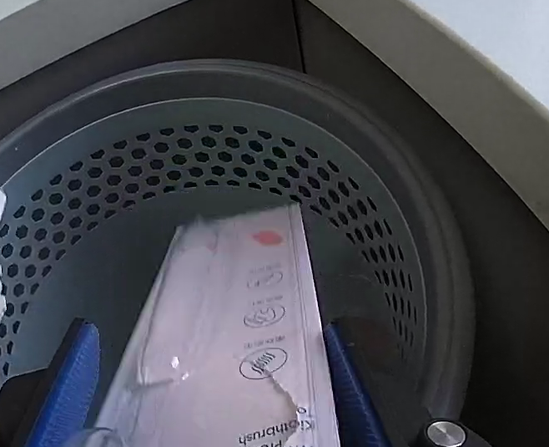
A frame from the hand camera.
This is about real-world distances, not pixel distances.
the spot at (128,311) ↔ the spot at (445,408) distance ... 28.4cm
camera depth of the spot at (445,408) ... 15.1cm
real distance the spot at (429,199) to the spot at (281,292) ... 8.6cm
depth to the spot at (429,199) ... 19.0cm
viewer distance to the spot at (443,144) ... 21.1cm
